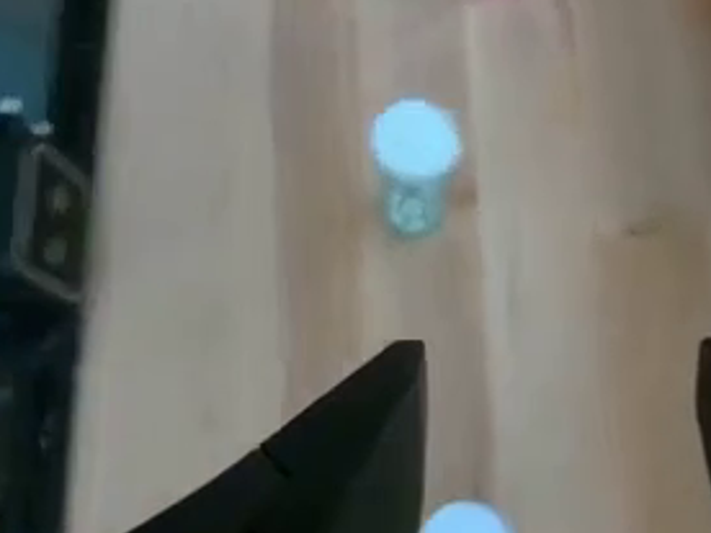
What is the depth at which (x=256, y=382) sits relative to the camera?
0.973 ft

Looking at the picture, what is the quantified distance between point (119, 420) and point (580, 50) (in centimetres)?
22.1

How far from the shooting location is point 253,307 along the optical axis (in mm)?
305

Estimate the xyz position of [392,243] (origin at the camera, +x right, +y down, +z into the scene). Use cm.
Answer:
(1.5, -0.9, 31.0)

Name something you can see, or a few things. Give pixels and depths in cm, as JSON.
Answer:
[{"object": "green bottle", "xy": [410, 158], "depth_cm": 25.7}]

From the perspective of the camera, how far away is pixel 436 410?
290 mm

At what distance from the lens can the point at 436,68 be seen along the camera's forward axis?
1.087 feet

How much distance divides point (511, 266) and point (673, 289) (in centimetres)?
6.1

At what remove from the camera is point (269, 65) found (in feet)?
1.102

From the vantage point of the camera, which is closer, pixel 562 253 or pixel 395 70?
pixel 562 253

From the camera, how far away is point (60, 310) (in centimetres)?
29.9

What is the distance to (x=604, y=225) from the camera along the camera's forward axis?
0.306 m

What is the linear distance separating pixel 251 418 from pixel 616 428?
0.410ft

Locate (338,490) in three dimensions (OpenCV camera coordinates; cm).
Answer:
(-0.1, 1.8, 6.9)

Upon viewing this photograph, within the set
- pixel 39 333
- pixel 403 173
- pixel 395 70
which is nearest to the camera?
pixel 403 173

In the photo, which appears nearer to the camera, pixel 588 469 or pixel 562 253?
pixel 588 469

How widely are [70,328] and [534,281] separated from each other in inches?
6.30

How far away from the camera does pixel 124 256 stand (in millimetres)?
314
